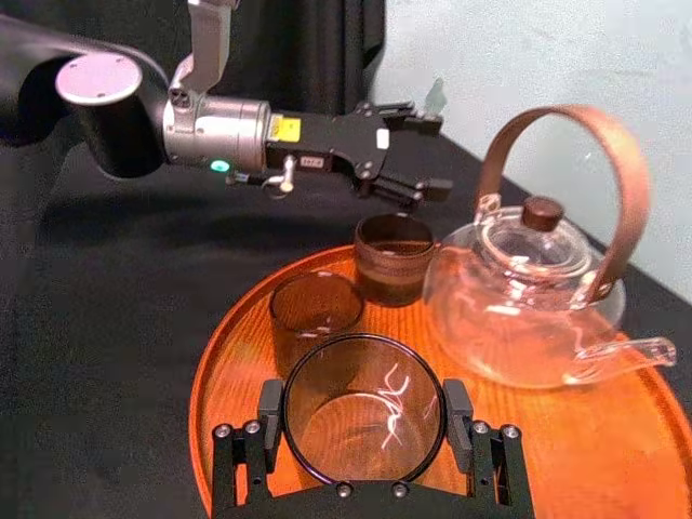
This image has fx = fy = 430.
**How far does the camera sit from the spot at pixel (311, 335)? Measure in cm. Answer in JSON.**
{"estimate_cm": 27.4}

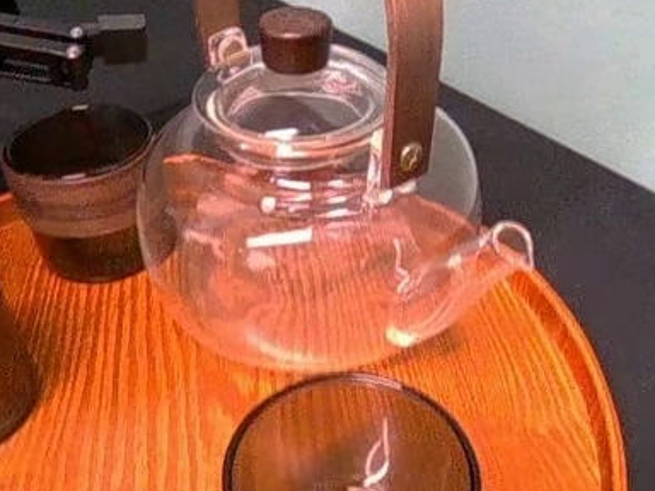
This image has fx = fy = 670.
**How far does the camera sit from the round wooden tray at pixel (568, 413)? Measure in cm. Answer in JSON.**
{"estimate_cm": 25.5}

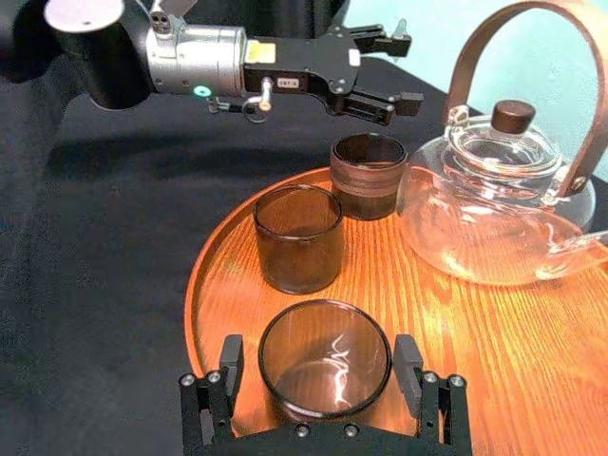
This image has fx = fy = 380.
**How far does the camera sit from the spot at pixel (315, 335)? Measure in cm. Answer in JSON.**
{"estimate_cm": 20.7}

